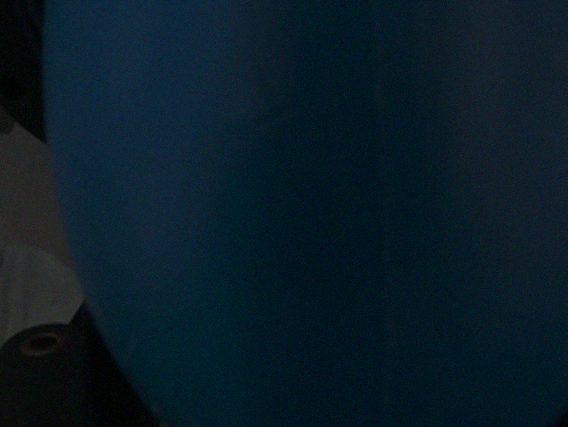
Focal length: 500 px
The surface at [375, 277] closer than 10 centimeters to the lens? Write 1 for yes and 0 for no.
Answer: 1
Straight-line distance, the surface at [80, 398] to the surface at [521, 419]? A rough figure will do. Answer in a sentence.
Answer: Measured in 3D, the distance from the surface at [80, 398] to the surface at [521, 419] is 5 centimeters.
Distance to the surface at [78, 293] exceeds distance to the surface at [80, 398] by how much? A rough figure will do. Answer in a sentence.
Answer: The surface at [78, 293] is farther from the camera than the surface at [80, 398] by 39 centimeters.
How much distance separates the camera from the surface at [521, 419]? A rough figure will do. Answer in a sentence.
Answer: The z-distance from the camera to the surface at [521, 419] is 6 centimeters.
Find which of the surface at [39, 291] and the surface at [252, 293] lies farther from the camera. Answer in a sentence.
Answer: Between the surface at [39, 291] and the surface at [252, 293], the greater distance from the camera belongs to the surface at [39, 291].
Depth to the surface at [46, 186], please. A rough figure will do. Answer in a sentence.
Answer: The range from the camera to the surface at [46, 186] is 119 centimeters.
